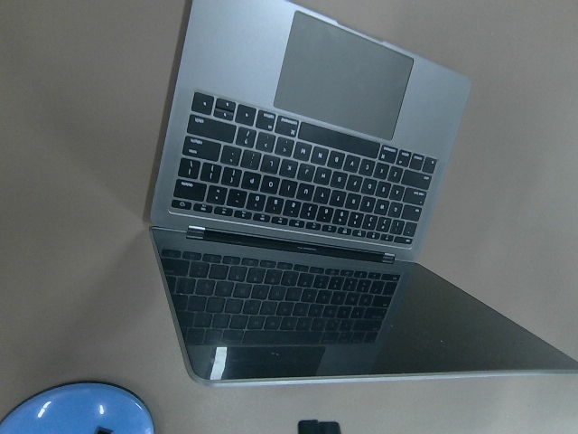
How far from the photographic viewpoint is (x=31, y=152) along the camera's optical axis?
317 millimetres

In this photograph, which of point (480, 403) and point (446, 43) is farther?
point (480, 403)

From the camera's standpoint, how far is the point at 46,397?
0.360m

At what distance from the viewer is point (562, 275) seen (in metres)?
0.633

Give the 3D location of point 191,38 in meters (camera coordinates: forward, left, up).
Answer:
(0.334, 0.078, 0.144)

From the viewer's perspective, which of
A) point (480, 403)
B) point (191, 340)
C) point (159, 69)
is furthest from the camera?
point (480, 403)

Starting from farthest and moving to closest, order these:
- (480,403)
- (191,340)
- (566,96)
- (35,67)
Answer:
(480,403) → (566,96) → (35,67) → (191,340)

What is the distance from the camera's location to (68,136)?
32.4cm

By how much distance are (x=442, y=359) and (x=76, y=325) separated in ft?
0.979

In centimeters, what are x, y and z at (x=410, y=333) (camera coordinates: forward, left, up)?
(29.0, -8.3, -7.8)

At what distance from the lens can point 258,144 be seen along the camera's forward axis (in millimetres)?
377

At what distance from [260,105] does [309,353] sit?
0.227 m

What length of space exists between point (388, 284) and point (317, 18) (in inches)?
9.68

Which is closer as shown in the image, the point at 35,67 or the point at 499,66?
the point at 35,67

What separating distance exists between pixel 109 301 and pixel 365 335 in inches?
9.08

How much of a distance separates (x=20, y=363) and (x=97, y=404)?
0.074 meters

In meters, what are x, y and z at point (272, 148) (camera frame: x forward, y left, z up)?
(0.383, 0.016, 0.065)

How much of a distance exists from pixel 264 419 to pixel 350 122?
338 mm

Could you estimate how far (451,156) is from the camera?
1.588 ft

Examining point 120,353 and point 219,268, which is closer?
point 219,268

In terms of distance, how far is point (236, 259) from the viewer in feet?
1.112

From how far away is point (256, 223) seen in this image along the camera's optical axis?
39.8cm

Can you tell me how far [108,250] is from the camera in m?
0.358
